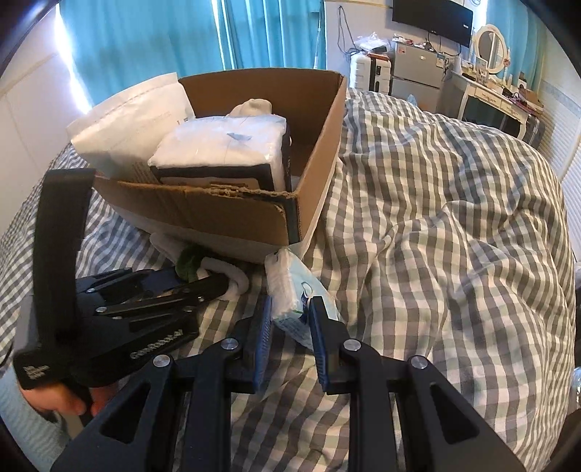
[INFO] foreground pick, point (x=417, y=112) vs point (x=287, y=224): point (x=287, y=224)
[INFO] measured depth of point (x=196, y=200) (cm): 12
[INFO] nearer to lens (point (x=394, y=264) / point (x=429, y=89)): point (x=394, y=264)
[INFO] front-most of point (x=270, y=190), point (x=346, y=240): point (x=270, y=190)
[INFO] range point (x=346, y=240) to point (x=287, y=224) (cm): 8
